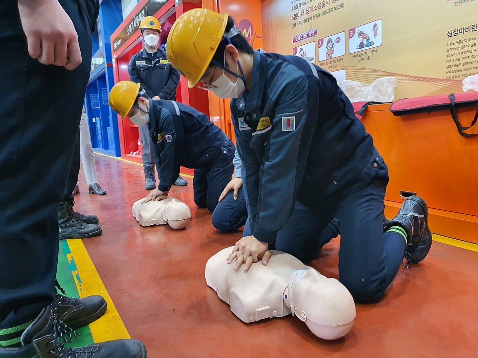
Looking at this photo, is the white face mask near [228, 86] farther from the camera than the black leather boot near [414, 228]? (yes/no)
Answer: No
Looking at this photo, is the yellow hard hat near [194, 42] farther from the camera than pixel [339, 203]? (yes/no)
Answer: No
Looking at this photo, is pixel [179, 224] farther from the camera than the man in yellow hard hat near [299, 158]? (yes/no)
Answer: Yes
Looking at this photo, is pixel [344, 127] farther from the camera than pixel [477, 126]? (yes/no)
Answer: No
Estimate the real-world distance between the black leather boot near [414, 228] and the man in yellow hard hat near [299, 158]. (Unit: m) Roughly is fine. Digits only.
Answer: 0.7
